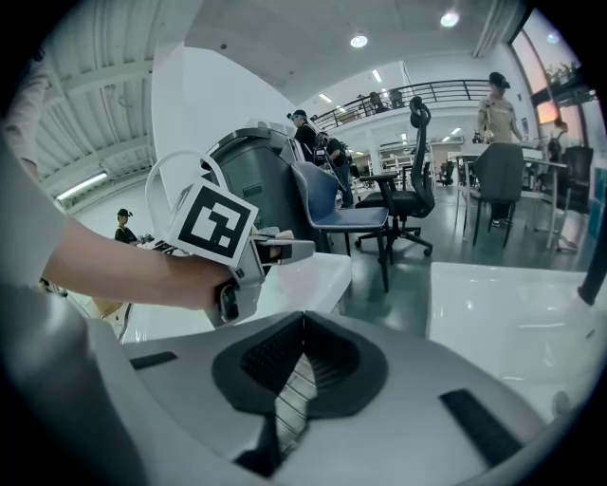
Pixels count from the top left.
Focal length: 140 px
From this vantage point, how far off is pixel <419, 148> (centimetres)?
About 62.1 cm
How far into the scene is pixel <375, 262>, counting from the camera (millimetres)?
About 1007 mm
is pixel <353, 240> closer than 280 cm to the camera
Yep
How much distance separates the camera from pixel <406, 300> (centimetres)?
About 63.8 cm
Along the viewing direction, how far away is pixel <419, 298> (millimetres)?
About 613 mm
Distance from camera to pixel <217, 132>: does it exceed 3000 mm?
Nope
